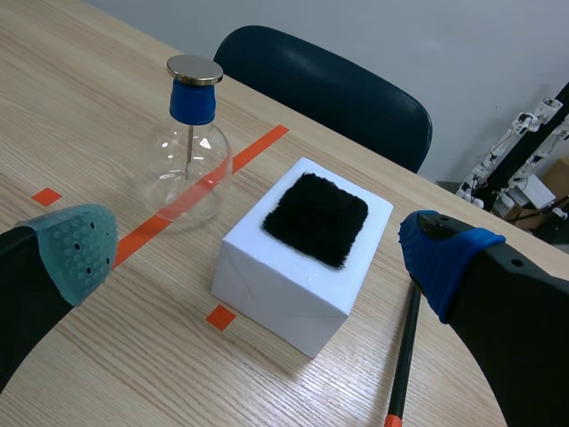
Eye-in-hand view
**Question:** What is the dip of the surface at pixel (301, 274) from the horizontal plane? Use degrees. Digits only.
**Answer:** 1

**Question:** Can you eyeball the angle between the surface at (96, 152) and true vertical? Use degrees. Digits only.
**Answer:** 90

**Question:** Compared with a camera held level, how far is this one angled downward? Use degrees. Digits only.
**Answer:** 43

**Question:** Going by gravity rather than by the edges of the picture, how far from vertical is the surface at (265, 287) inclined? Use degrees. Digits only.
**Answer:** 2

